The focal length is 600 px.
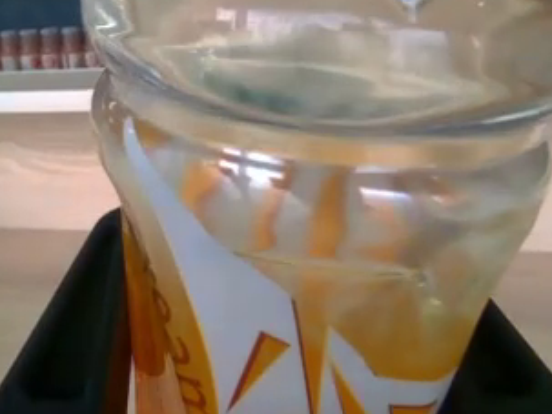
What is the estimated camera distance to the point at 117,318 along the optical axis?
0.300 ft

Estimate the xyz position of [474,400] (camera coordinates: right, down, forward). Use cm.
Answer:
(2.6, 2.6, 8.2)

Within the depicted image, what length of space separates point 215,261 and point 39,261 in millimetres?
580

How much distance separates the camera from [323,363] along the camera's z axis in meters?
0.081

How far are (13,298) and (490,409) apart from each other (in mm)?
535

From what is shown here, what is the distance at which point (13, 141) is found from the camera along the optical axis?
0.653 metres

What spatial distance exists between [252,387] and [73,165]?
60.9 cm

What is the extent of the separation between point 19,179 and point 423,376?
0.668 m

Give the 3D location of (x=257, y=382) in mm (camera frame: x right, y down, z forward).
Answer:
(-3, 25, 83)

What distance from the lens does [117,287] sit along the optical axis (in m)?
0.096

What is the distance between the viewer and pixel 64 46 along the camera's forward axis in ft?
6.507

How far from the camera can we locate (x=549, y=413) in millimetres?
80

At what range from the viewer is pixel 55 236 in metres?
0.661

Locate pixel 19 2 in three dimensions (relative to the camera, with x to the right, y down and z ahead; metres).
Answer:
(-0.914, -0.727, 2.084)

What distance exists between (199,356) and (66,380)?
0.062ft

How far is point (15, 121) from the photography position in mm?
642

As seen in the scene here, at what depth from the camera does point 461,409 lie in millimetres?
82
